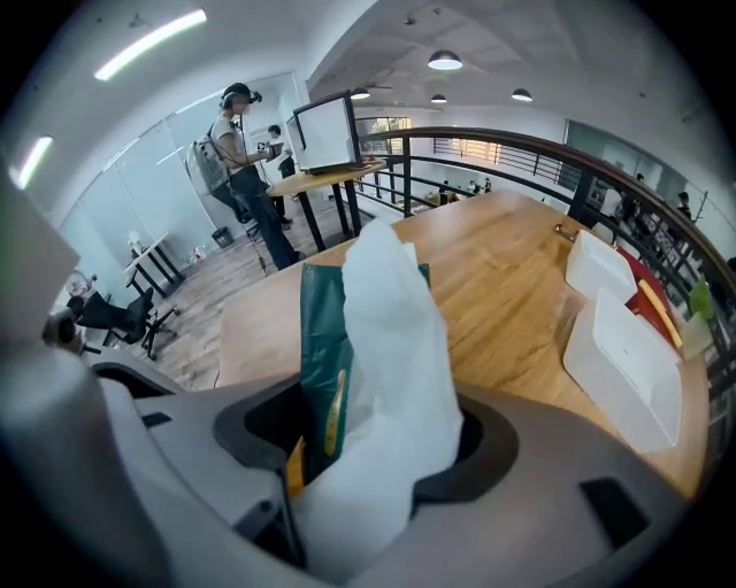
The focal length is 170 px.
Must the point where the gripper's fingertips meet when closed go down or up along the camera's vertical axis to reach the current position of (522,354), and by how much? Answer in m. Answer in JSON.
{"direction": "down", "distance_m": 0.022}

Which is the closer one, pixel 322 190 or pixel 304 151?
pixel 304 151

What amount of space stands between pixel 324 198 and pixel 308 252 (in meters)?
1.730

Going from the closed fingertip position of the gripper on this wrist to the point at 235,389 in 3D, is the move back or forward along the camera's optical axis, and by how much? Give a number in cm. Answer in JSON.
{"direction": "back", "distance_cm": 5.4}

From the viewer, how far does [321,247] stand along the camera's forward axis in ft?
5.403

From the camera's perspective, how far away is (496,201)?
434 millimetres

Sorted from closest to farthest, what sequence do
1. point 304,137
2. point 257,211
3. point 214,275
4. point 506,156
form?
point 304,137 < point 257,211 < point 214,275 < point 506,156

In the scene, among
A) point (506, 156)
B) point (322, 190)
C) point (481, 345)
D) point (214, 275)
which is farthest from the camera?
point (506, 156)

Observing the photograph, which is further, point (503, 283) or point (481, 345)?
point (503, 283)

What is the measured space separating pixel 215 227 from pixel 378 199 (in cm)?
256.2

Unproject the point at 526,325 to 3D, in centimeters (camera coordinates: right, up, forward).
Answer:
(20.6, -4.7, 17.6)

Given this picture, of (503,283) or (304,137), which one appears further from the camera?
(304,137)

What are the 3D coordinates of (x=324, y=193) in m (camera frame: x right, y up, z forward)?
(-0.800, 1.819, 2.979)

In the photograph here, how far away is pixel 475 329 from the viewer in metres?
0.189

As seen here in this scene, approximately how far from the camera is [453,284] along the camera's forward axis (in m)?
0.240

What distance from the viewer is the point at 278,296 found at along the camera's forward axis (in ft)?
0.899

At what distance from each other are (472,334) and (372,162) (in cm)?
134.9

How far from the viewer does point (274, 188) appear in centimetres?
111.7

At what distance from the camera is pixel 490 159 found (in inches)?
153.44

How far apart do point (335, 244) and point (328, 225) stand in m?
0.601

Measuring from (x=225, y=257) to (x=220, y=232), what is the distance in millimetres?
490

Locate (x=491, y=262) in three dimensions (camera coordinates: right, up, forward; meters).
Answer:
(0.214, 0.047, 0.260)

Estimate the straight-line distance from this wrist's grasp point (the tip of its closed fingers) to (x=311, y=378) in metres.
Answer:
0.043

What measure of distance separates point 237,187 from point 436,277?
1375mm

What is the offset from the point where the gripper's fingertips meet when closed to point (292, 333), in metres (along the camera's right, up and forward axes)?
(-0.094, -0.007, 0.114)

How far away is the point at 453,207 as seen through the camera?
419mm

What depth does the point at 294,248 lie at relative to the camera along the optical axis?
76.88 inches
